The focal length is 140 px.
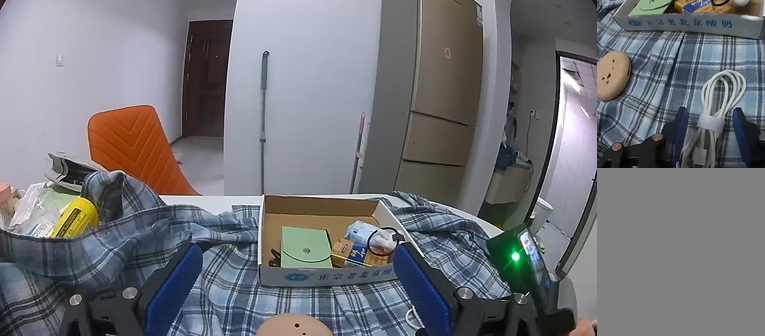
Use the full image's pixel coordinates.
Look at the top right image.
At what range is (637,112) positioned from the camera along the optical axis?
0.536 ft

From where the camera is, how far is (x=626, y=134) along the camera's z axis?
15.5 centimetres

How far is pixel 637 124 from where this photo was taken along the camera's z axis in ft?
0.519

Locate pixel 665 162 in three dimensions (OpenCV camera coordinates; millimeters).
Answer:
(-10, 44, 70)

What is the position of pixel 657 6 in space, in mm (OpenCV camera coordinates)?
(-43, -120, 195)

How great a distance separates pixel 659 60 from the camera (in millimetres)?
179

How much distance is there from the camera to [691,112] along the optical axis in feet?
0.476

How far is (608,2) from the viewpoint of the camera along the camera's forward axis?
254 mm

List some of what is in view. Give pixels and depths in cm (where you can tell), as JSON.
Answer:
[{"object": "white strap", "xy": [711, 124], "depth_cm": 11.6}, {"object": "bundled white cable", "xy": [720, 102]}]

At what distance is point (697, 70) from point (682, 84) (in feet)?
0.080

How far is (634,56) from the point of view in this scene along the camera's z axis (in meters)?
0.206

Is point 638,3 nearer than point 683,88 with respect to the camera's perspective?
No

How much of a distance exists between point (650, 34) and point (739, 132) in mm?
196

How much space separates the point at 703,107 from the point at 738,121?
0.042m

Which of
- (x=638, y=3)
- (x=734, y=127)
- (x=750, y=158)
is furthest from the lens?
(x=638, y=3)

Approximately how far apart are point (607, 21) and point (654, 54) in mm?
188

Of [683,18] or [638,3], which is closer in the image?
[683,18]

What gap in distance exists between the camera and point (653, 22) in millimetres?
190
